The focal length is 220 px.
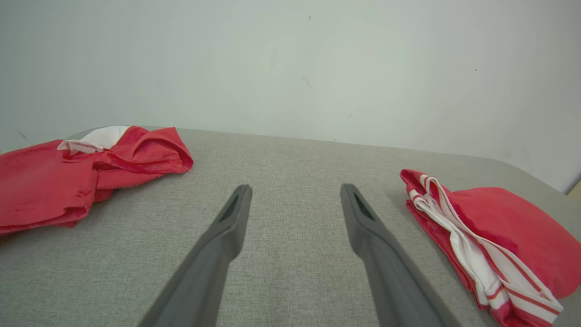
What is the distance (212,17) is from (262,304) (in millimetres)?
627

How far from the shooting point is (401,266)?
0.061 m

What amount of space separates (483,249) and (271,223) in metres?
0.217

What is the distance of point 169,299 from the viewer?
0.054 metres

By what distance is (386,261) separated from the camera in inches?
2.53

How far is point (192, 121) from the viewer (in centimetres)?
67.8

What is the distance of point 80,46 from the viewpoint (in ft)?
1.811

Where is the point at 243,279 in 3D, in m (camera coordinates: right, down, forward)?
(-0.039, 0.103, 0.184)

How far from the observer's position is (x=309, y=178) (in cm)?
31.1

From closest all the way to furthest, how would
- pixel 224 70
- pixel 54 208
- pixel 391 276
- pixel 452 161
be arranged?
pixel 391 276
pixel 54 208
pixel 452 161
pixel 224 70

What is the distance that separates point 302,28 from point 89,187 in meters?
0.574

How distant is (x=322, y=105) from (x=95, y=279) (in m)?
0.640

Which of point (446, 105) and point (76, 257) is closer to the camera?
point (76, 257)

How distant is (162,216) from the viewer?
22.5cm

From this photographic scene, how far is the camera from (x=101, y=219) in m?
0.212

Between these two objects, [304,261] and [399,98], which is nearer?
[304,261]

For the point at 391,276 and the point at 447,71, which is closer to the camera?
the point at 391,276

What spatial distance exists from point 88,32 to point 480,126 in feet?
4.111

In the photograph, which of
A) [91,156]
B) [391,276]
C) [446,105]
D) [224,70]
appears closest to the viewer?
[391,276]

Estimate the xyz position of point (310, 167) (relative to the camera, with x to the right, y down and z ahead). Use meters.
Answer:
(0.031, 0.017, 0.336)

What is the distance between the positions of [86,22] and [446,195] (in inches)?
32.67

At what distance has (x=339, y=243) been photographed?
0.223 meters

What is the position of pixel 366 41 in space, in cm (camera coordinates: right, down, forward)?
(21.2, -32.2, 61.6)
